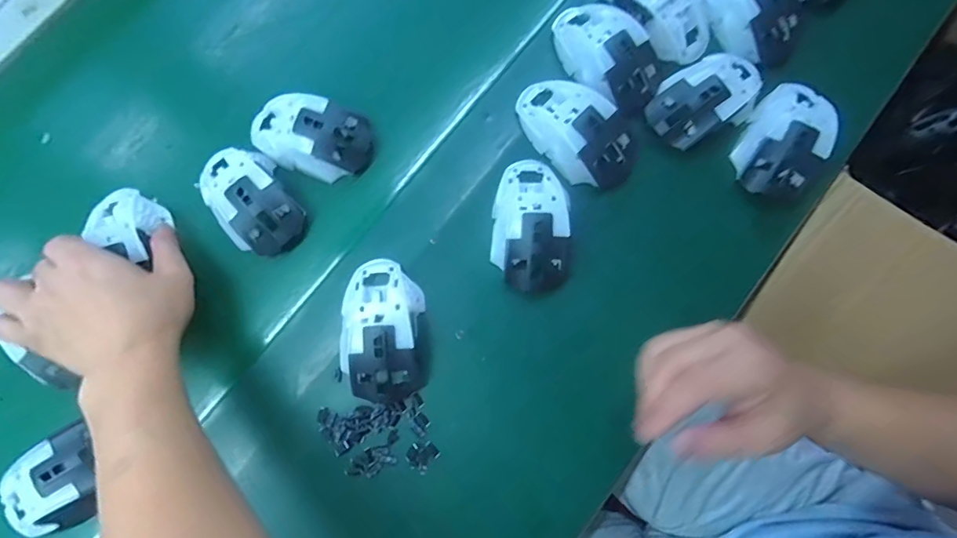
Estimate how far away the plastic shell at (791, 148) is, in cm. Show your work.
Edge pixels: (814, 89), (754, 194)
Physical size ≈ 10.7 cm
Apparent size = sqrt((814 - 754)^2 + (194 - 89)^2) = 121 px
Focal length ≈ 450 px
Distance = focal length * physical size / apparent size = 450 * 10.7 / 121 = 39.8 cm
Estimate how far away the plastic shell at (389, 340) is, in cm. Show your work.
Edge pixels: (389, 258), (382, 403)
Physical size ≈ 12.0 cm
Apparent size = sqrt((389 - 382)^2 + (403 - 258)^2) = 145 px
Distance = focal length * physical size / apparent size = 450 * 12.0 / 145 = 37.2 cm
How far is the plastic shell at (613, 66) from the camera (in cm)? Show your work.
Edge pixels: (556, 17), (658, 84)
Physical size ≈ 11.1 cm
Apparent size = sqrt((658 - 556)^2 + (84 - 17)^2) = 122 px
Distance = focal length * physical size / apparent size = 450 * 11.1 / 122 = 40.9 cm
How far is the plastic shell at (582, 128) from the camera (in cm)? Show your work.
Edge pixels: (531, 84), (625, 179)
Physical size ≈ 12.0 cm
Apparent size = sqrt((625 - 531)^2 + (179 - 84)^2) = 134 px
Distance = focal length * physical size / apparent size = 450 * 12.0 / 134 = 40.3 cm
